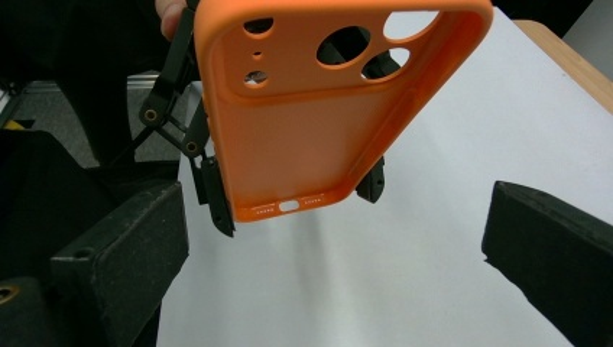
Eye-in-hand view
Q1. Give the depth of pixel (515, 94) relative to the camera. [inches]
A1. around 15.5 inches

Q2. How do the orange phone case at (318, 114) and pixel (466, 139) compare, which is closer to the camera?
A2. the orange phone case at (318, 114)

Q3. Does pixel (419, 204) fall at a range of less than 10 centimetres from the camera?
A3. no

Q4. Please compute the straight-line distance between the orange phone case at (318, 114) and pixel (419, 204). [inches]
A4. around 7.8 inches

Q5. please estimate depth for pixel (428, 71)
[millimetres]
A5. around 104 millimetres

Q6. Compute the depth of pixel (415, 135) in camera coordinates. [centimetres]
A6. around 33.5 centimetres

